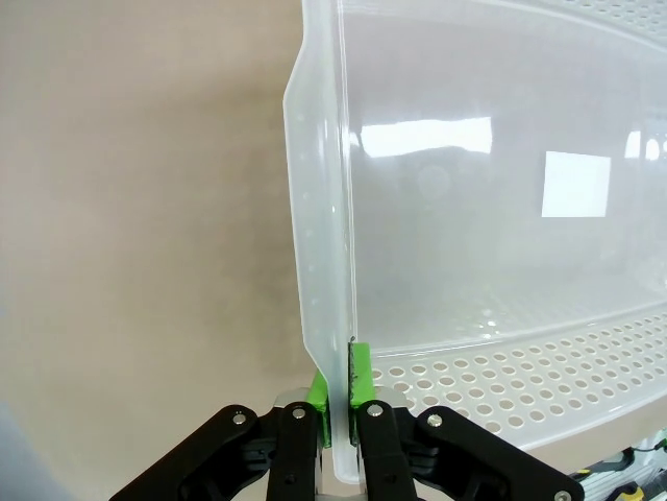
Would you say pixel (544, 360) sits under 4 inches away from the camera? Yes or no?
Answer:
No
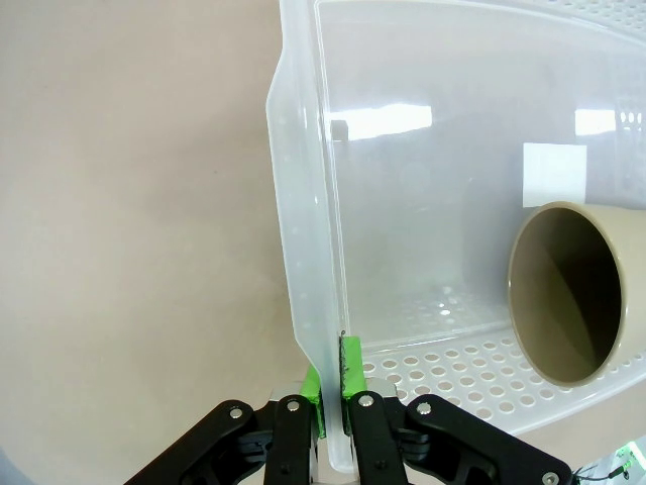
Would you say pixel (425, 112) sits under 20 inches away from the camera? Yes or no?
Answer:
Yes
